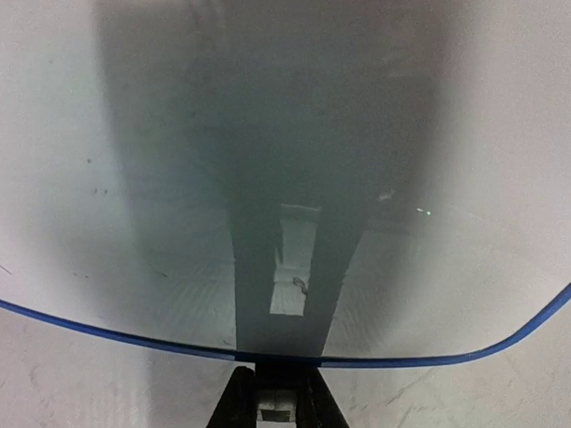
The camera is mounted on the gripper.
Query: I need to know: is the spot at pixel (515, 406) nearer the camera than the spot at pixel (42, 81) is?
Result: no
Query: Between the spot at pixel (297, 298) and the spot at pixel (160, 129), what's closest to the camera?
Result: That would be the spot at pixel (160, 129).
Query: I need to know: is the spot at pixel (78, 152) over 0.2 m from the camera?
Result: no
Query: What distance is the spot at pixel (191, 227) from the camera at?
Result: Its depth is about 0.079 m.
